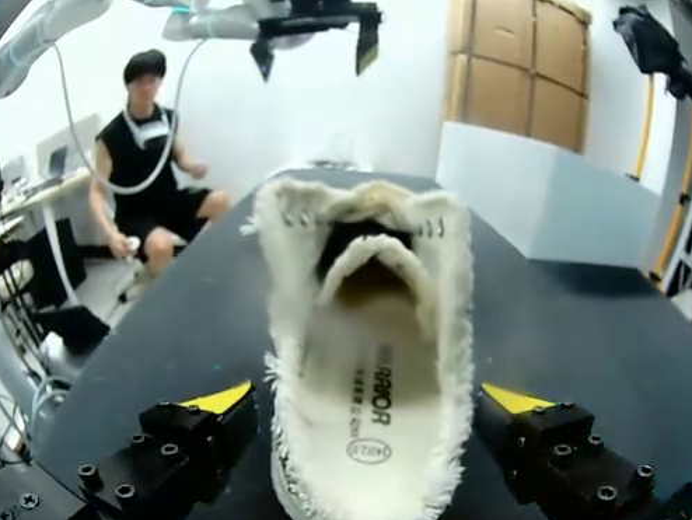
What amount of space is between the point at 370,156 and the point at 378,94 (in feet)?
1.07

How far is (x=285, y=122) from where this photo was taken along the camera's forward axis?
4.581ft

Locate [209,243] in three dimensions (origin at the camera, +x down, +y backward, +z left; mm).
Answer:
(-21, -310, 154)

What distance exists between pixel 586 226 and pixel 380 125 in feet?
4.11

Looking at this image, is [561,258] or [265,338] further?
[561,258]

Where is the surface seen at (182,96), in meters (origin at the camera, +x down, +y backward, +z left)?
(-0.947, -1.318, 0.939)

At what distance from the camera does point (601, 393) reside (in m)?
0.13

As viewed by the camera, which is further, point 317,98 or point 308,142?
point 308,142

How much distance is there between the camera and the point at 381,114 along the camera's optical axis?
52.82 inches

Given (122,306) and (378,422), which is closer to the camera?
(378,422)

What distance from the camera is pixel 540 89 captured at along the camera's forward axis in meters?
1.06

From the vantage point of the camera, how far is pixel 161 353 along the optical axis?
0.16m

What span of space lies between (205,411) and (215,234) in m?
0.29

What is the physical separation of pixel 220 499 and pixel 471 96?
1.50 m

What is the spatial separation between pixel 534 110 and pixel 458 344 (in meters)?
1.55

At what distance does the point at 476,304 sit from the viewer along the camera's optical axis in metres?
0.23

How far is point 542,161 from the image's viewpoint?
0.900ft

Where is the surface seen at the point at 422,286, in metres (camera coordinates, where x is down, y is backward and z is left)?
(0.012, -0.127, -0.033)

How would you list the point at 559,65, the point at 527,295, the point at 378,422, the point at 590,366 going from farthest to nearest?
the point at 559,65
the point at 527,295
the point at 590,366
the point at 378,422

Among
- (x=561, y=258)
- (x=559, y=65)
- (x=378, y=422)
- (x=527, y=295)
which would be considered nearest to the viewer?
(x=378, y=422)

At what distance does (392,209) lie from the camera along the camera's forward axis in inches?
7.17

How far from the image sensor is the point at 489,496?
90 mm

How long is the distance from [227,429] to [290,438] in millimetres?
20
